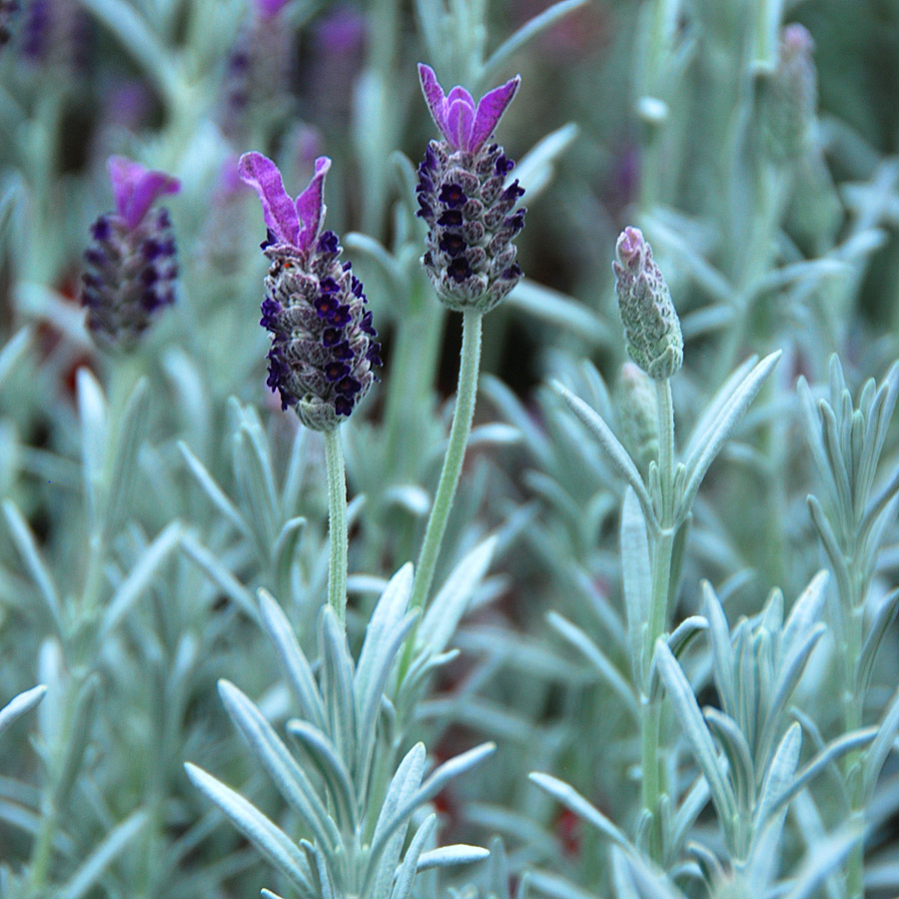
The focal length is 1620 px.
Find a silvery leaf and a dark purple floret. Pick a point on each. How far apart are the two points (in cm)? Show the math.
Silvery leaf: pixel (697, 733), depth ≈ 26.3 cm
Dark purple floret: pixel (311, 305), depth ≈ 26.1 cm
Offset across the image ≈ 9.4 cm
Depth offset = 26.3 − 26.1 = 0.2 cm
Straight-line distance = √(offset across the image² + depth offset²) = √(9.4² + 0.2²) = 9.4 cm
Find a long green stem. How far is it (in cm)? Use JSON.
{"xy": [656, 611], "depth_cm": 27.4}
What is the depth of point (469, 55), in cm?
35.2
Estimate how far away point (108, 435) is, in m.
0.366
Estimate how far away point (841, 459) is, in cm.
29.4
